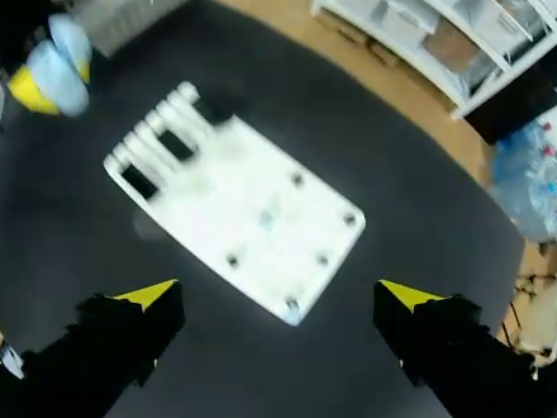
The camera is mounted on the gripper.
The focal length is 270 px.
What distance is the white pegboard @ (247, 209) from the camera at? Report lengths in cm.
30.0 cm.
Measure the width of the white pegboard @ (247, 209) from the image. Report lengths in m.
0.158 m.
